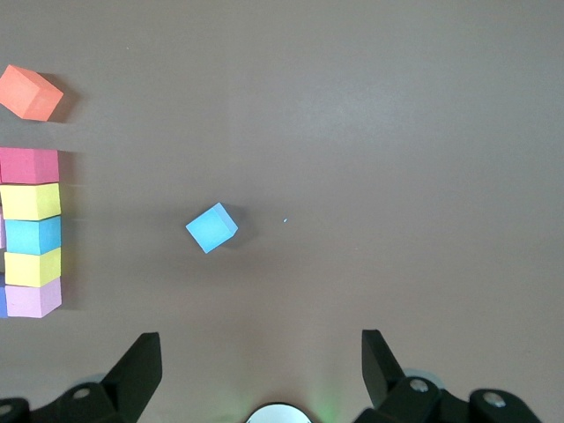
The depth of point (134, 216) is 25.4 in.
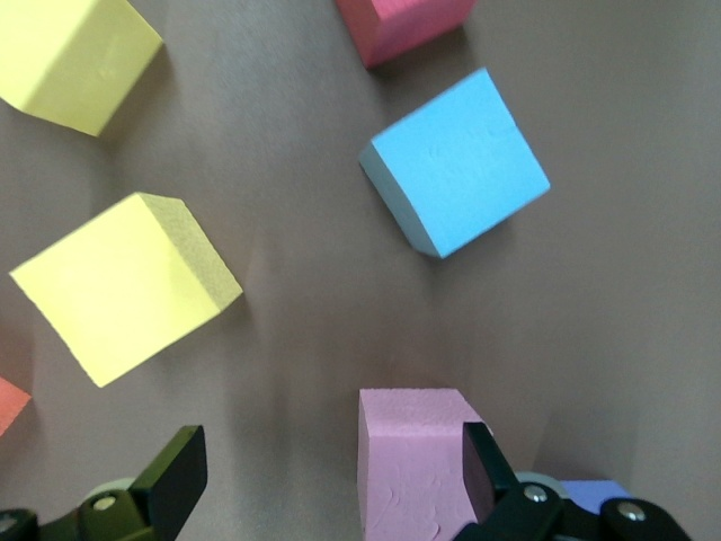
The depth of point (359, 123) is 9.5 in.
